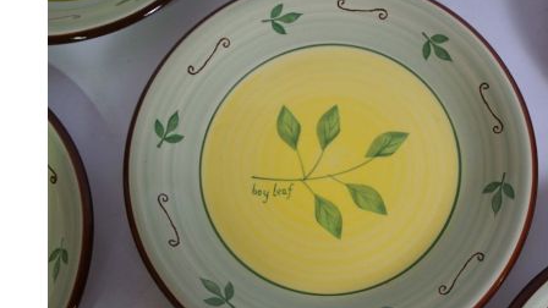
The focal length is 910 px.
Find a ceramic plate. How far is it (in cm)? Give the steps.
Location: (330, 175)
Edges: (129, 204), (532, 142)
Size in pixels = √((532 − 129)² + (204 − 142)²) = 408 px
True size ≈ 25.8 cm
Depth = focal length × true size / size in pixels = 910 × 25.8 / 408 = 57.5 cm
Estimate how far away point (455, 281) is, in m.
0.546
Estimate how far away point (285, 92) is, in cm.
59.1
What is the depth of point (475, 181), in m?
0.568
